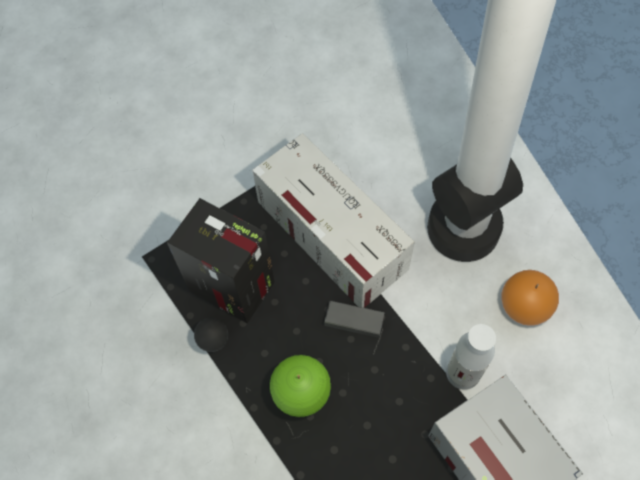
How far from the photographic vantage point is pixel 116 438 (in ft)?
3.090

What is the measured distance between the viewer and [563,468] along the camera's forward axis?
0.842m

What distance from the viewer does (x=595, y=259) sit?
103.1cm

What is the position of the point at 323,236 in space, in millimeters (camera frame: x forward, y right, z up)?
(953, 4, 4)

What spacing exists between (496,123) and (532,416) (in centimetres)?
33.1

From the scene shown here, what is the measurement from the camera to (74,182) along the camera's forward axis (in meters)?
1.099

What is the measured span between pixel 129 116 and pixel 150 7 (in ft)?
0.685

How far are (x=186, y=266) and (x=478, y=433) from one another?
38.7cm

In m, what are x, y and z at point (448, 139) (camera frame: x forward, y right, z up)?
(1.117, 0.185, 0.145)

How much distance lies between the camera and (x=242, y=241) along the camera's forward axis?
883mm

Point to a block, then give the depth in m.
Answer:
[354, 319], 0.983 m

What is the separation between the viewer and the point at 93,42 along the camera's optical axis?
120.8 cm

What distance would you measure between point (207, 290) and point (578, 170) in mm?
1369

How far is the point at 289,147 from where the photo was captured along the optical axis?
1.009 metres

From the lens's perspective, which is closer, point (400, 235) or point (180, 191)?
point (400, 235)

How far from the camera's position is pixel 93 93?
1165mm

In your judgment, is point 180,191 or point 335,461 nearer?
point 335,461

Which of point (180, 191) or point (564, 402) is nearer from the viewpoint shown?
point (564, 402)
